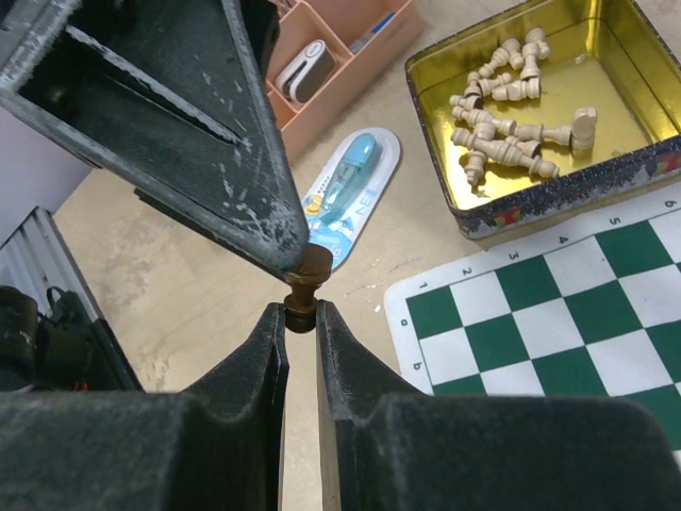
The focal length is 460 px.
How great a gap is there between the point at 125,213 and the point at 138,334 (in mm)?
178

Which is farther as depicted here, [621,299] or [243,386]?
[621,299]

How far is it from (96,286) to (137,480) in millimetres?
607

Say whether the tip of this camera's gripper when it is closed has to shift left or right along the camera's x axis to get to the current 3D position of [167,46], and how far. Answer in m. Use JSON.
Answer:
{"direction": "left", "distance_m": 0.033}

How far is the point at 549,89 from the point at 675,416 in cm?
27.2

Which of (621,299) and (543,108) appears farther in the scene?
(543,108)

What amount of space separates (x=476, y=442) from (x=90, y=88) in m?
0.128

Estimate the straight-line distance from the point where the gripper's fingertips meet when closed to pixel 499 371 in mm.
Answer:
246

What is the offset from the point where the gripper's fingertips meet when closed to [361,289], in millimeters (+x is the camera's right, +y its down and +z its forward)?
(30, 12, 268)

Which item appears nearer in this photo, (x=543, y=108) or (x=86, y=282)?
(x=543, y=108)

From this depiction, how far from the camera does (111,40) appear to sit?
0.393 ft

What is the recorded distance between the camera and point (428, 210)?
42.0 centimetres

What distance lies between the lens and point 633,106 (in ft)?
1.248

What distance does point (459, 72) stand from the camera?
1.461 feet

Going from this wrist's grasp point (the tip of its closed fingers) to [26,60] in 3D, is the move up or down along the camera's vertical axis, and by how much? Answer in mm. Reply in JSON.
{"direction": "up", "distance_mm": 64}

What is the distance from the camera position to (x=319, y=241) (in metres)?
0.450

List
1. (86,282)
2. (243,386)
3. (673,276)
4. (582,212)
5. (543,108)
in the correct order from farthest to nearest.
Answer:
1. (86,282)
2. (543,108)
3. (582,212)
4. (673,276)
5. (243,386)

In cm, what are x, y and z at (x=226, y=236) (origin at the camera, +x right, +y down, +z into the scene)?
(-3.0, -0.5, 11.8)

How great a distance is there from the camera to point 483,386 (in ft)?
1.138

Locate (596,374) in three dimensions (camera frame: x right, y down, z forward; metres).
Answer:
(0.173, 0.081, 0.323)

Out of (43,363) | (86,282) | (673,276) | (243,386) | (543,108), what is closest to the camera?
(243,386)

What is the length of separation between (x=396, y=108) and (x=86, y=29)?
393 mm

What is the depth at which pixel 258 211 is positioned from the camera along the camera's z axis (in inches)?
4.71

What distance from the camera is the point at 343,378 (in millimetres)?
84

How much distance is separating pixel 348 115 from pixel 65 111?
1.334ft

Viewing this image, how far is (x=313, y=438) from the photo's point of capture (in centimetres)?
38.2

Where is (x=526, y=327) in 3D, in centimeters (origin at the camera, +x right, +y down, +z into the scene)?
(13.7, 5.3, 35.2)
